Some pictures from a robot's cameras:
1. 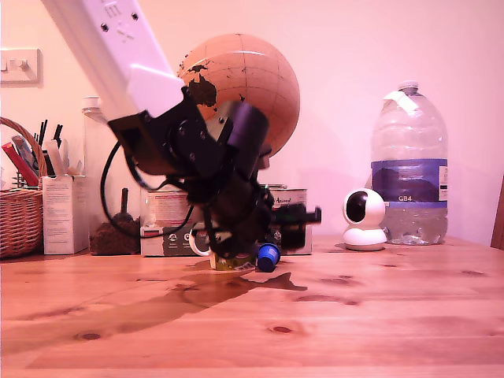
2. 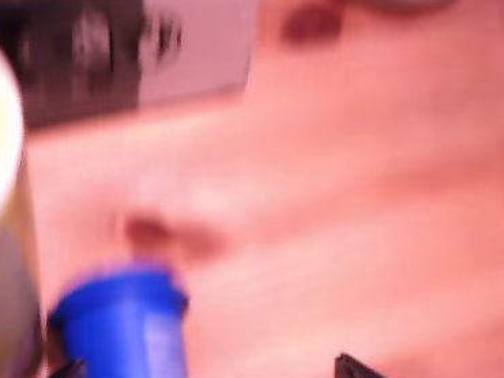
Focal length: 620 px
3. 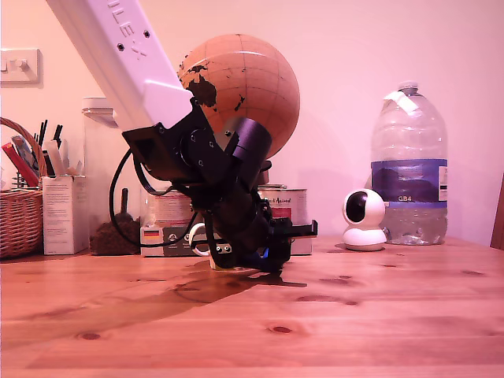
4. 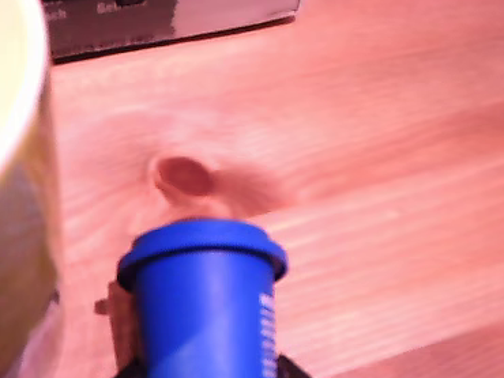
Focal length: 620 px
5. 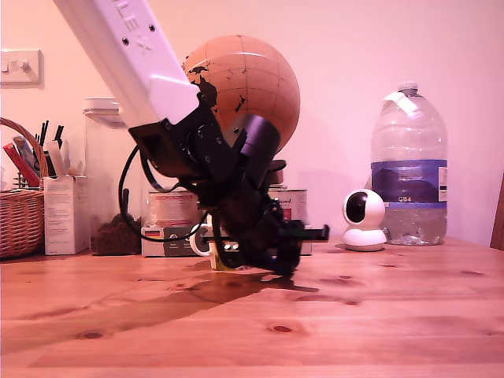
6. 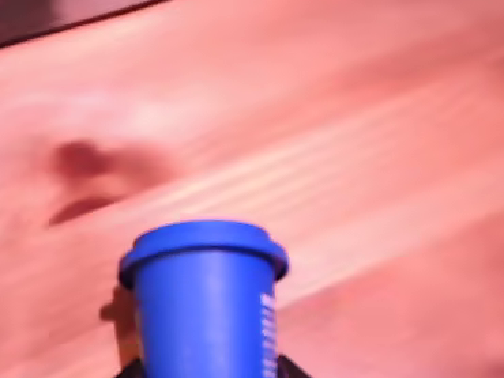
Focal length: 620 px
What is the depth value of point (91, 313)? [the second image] Around 14 centimetres
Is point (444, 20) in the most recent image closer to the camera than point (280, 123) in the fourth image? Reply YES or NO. NO
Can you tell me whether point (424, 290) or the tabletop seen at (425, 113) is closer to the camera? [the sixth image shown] Point (424, 290)
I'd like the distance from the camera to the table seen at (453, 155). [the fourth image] Around 19 centimetres
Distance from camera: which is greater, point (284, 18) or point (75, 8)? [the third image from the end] Point (284, 18)
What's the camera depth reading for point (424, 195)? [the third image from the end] Around 18 centimetres
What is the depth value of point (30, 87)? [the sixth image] Around 18 centimetres
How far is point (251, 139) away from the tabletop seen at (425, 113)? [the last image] Around 5 centimetres
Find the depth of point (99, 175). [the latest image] Around 17 centimetres
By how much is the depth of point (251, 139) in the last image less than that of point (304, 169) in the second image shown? 4 centimetres
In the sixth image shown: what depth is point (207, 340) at Around 11 centimetres
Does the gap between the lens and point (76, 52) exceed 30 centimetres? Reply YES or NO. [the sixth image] NO
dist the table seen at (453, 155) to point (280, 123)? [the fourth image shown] Around 5 centimetres
